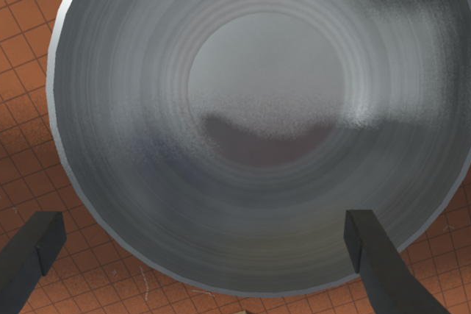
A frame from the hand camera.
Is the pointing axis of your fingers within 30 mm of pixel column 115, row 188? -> No
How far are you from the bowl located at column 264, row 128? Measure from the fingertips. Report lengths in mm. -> 131 mm
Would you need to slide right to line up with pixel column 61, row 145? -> No
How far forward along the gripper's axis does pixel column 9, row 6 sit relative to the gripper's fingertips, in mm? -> 135 mm
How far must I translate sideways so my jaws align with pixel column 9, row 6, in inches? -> 4.0 in to the left
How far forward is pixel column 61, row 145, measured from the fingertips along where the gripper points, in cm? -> 8.6 cm
